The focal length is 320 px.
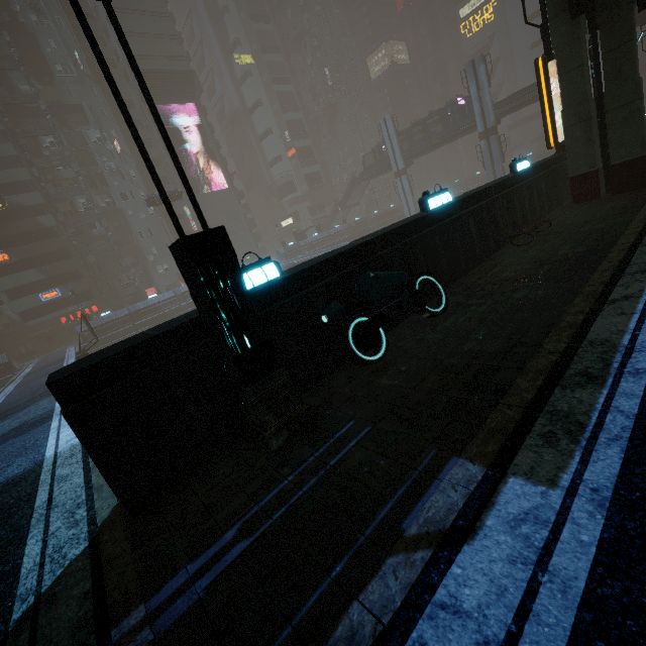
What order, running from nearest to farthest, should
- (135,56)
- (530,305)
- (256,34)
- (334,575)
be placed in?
(334,575)
(530,305)
(135,56)
(256,34)

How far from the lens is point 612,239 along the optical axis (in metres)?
7.64

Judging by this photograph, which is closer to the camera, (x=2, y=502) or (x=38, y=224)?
(x=2, y=502)

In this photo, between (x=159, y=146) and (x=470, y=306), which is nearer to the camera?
(x=470, y=306)

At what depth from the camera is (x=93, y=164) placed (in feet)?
158

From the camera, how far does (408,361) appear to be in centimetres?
549

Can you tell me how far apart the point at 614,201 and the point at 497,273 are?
6977 millimetres

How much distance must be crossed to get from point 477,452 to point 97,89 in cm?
6786

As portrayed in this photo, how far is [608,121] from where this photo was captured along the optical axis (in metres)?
11.4

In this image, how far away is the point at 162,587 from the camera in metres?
3.02

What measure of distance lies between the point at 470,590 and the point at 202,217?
4406 millimetres

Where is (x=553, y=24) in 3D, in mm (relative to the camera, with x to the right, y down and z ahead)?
(8083, -10454, 11320)

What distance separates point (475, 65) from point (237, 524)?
52760 mm

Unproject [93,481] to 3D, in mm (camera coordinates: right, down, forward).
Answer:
(-3807, 2636, 5355)

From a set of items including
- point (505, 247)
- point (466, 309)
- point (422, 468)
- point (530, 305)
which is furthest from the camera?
point (505, 247)

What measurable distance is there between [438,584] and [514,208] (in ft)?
39.0

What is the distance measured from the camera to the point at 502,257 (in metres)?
9.48

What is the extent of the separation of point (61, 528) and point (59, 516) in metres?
0.42

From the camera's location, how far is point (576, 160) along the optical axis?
12422mm

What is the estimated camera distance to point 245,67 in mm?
70312

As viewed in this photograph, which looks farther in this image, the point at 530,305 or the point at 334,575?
the point at 530,305

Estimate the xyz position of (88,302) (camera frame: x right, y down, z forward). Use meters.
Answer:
(-32.88, -2.90, 45.25)

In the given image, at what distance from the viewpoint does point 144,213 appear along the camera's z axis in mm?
52219
